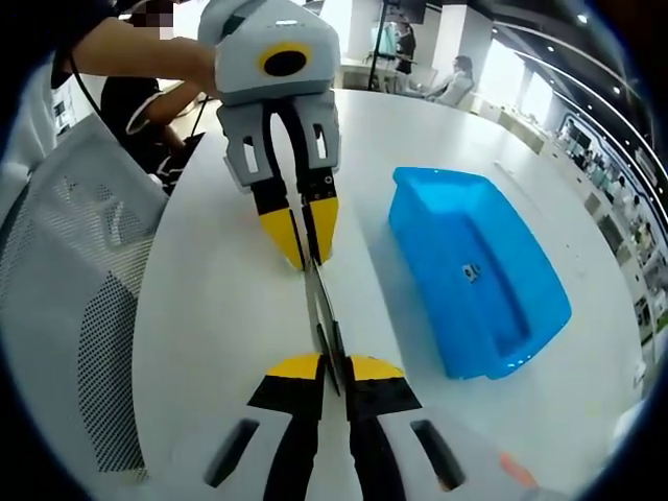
What is the distance between the tweezers located at <318, 303> and pixel <180, 229>, measured point to point, in centimetres? Answer in a sentence.
As the crow flies, the tweezers located at <318, 303> to pixel <180, 229> is 16 cm.
What is the distance between pixel <483, 232> and pixel <215, 381>, measured point to point, in centimetres? Answer in a sentence.
As the crow flies, pixel <483, 232> to pixel <215, 381> is 27 cm.
What is the distance between pixel <439, 177> and pixel <414, 368>, measured point to point, in centimetres? Answer in a sentence.
As the crow flies, pixel <439, 177> to pixel <414, 368> is 16 cm.
What is the distance between pixel <220, 194> and pixel <302, 78>, measured point to point, in centimetres? Answer in a sentence.
As the crow flies, pixel <220, 194> to pixel <302, 78> is 16 cm.
Camera distance of the tweezers located at <318, 303>, in centimetres? Answer in a sentence.
The tweezers located at <318, 303> has a depth from the camera of 15 cm.
